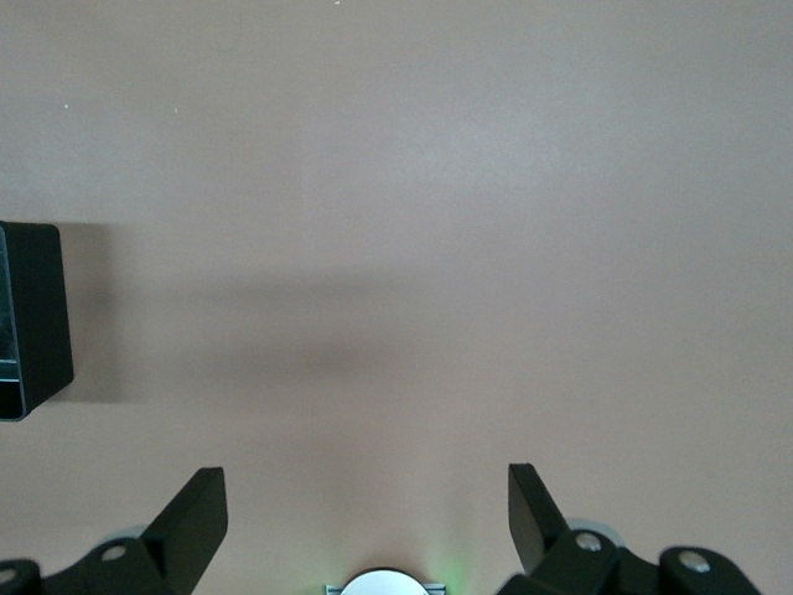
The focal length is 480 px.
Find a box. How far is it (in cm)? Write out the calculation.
Pixel: (31, 317)
Endpoints: (36, 223), (36, 407)
Span in pixels = 407 - 223 = 184 px
Physical span ≈ 22.7 cm
Distance from the camera = focal length * physical span / span in pixels = 480 * 22.7 / 184 = 59.2 cm
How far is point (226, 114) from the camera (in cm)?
60.6
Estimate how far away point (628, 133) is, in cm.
60.1
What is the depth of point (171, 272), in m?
0.646
